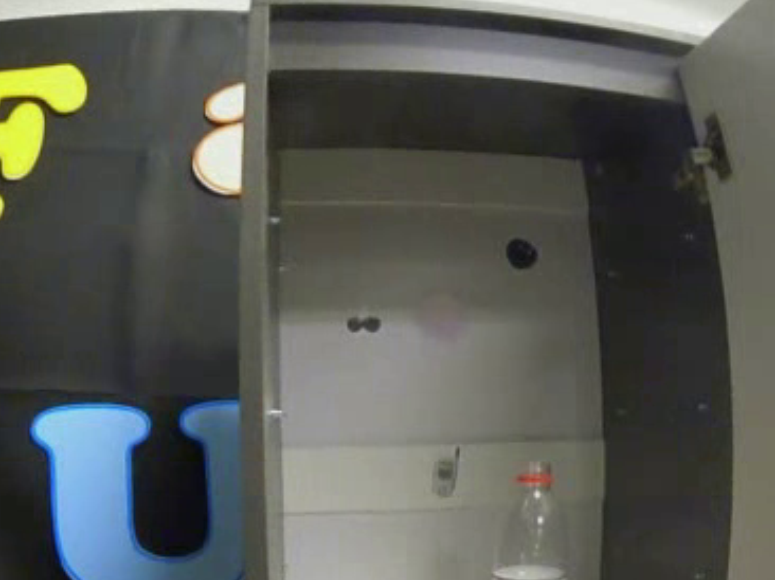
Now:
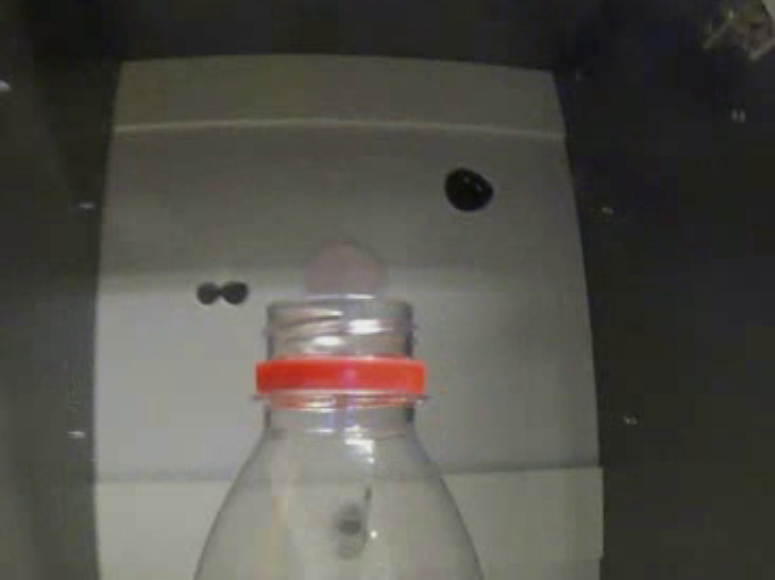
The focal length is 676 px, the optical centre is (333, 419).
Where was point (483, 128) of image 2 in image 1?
[533, 207]
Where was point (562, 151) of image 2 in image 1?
[585, 225]
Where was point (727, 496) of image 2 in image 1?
[671, 458]
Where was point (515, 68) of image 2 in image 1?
[556, 159]
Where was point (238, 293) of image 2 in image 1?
[374, 324]
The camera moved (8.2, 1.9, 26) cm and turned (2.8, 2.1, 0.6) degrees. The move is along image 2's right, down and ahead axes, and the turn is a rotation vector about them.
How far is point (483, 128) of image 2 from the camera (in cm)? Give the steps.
Same point in image 1: (533, 207)
Lens distortion: too large to triangulate
Estimated depth ~ 48.8 cm
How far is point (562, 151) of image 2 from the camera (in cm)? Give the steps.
Same point in image 1: (585, 225)
Lens distortion: too large to triangulate
Estimated depth ~ 49.3 cm
